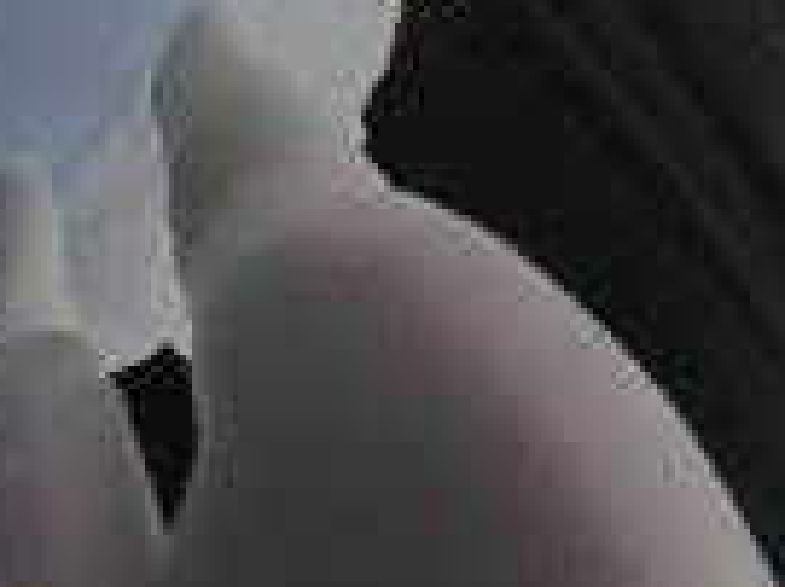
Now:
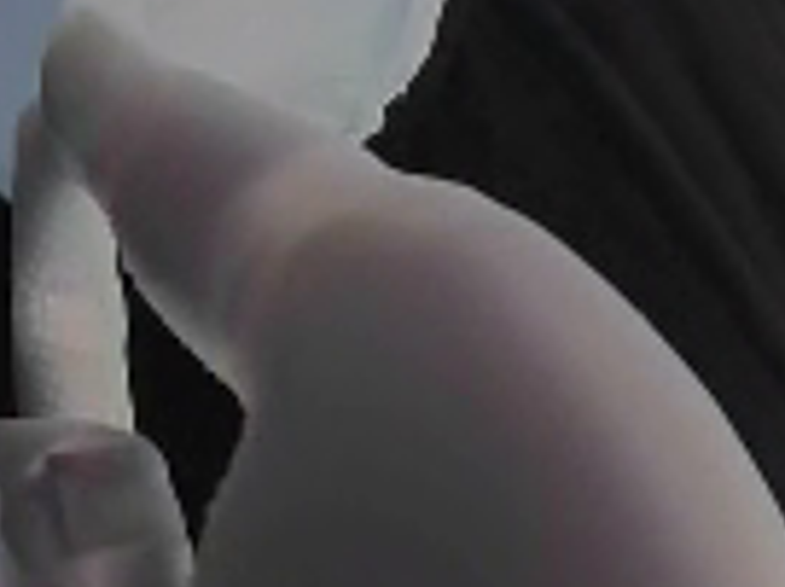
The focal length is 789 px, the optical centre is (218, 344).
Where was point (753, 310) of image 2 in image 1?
[724, 262]
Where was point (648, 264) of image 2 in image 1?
[616, 226]
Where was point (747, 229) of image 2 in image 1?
[714, 181]
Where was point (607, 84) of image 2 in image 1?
[566, 48]
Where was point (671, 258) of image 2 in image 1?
[639, 218]
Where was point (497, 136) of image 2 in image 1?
[457, 112]
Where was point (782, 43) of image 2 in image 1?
out of view
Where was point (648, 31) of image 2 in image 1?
out of view
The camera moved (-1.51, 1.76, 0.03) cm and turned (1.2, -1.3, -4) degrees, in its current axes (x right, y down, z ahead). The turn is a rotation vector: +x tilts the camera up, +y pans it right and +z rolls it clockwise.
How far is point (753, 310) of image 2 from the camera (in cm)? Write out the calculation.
In image 1: (724, 262)
Lens distortion: too large to triangulate
Depth by eye ≈ 106.8 cm
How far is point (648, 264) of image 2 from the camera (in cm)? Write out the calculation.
In image 1: (616, 226)
Lens distortion: too large to triangulate
Depth by eye ≈ 99.5 cm
